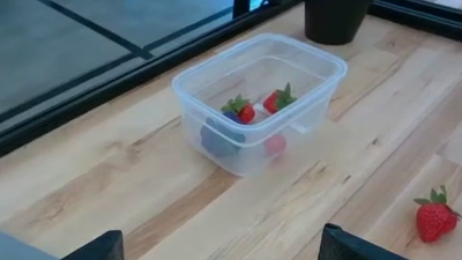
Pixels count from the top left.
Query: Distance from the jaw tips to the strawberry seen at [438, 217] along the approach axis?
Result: 20.8 cm.
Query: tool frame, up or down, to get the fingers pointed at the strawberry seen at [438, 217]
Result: Move the gripper down.
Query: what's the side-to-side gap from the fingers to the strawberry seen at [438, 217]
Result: Maybe 21.9 cm to the right.
